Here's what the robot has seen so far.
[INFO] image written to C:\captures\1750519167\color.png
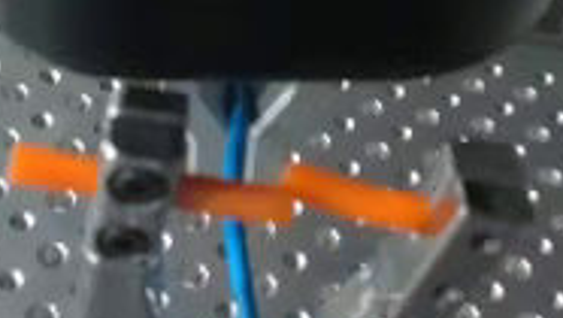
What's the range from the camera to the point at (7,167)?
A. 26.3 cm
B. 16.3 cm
A.
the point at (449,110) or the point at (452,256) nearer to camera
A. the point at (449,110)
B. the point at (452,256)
B.
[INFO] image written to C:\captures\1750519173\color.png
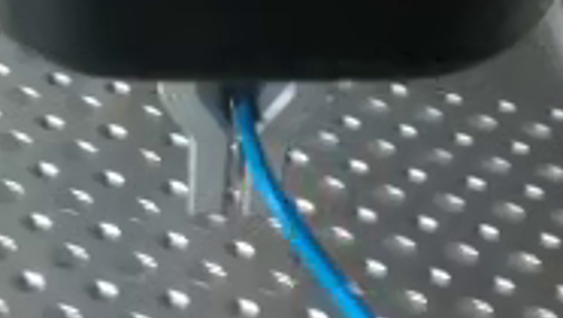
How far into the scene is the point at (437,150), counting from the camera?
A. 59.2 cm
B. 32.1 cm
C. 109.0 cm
B.
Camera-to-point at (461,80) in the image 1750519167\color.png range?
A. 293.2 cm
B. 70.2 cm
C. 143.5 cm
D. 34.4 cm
D.
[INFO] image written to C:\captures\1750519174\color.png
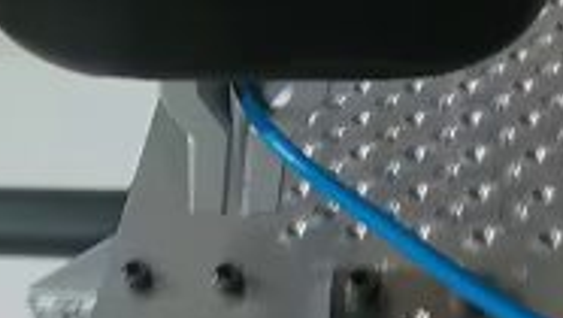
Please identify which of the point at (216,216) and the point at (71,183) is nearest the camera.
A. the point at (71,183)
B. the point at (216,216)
B.
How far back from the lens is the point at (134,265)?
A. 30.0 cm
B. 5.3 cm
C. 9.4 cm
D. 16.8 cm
A.
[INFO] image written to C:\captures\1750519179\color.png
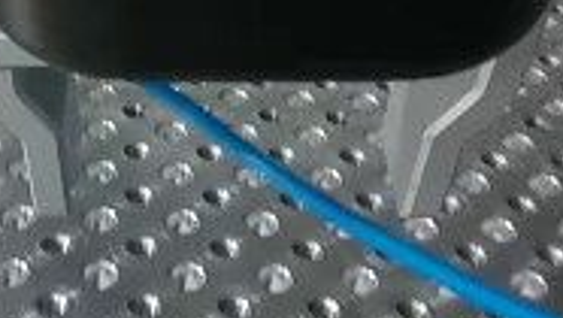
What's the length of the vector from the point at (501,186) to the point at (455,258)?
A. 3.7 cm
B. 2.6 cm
A.
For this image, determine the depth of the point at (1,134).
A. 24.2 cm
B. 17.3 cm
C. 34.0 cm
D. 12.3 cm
A.
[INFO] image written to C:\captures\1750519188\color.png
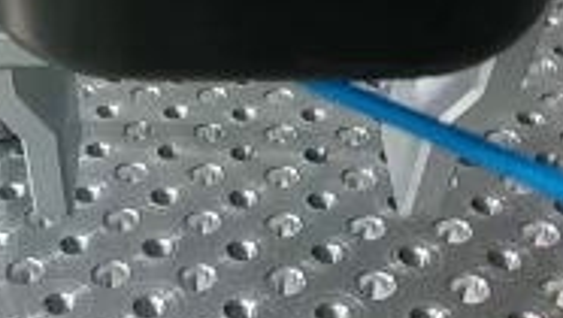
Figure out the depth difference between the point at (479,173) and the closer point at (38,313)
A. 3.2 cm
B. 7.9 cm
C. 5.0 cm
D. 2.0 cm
C.
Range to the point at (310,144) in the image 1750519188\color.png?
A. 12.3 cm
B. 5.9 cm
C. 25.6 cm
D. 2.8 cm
C.
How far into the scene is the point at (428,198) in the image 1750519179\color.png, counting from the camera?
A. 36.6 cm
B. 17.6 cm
B.
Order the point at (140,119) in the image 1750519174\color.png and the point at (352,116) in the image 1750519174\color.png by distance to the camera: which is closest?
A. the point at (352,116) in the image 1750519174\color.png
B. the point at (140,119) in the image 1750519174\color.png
A.
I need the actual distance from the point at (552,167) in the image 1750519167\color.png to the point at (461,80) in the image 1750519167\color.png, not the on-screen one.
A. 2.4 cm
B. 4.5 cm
B.
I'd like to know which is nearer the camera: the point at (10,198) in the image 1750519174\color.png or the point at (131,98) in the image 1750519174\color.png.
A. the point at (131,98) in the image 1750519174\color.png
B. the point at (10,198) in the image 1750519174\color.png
B.
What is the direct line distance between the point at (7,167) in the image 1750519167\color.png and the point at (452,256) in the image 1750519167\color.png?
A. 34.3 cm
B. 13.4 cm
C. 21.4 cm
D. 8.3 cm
C.
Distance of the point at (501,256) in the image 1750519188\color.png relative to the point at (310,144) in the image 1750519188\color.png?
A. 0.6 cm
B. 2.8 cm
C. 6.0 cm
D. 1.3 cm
C.
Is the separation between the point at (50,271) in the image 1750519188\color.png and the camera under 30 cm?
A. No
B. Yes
B.
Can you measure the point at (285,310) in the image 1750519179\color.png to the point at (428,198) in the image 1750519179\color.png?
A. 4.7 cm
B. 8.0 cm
A.
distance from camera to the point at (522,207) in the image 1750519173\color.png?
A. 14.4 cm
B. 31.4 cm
B.
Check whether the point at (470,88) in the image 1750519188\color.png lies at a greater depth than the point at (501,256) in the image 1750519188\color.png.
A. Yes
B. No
B.
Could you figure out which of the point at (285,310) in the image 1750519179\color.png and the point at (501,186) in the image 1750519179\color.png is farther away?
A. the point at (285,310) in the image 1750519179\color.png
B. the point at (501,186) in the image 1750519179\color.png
B.
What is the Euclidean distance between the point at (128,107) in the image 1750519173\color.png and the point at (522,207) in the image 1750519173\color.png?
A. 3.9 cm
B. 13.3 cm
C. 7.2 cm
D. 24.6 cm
B.
